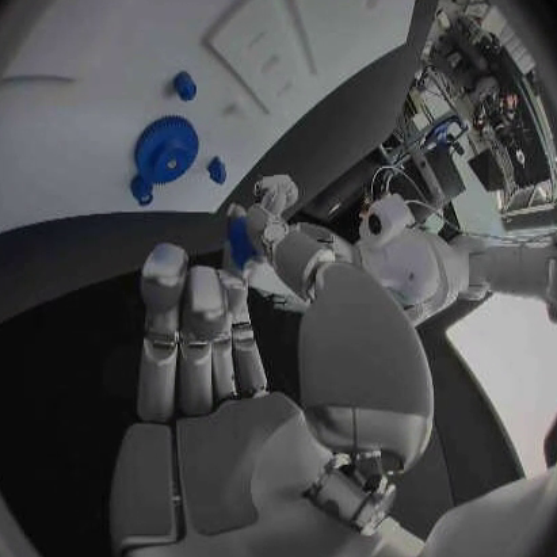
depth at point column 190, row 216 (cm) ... 27
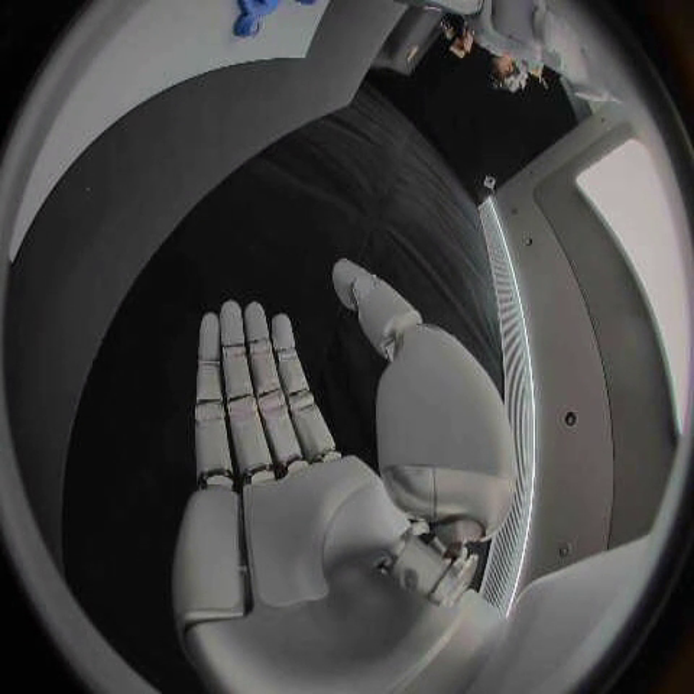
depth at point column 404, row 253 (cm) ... 83
